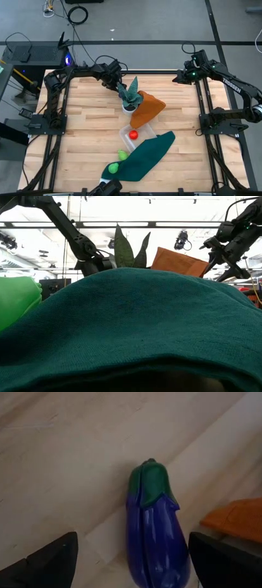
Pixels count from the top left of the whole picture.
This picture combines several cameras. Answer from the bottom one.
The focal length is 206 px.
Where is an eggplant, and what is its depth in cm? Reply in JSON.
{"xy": [155, 531], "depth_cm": 9.4}
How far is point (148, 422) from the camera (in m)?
0.11
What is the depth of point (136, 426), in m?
0.11
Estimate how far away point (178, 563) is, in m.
0.10
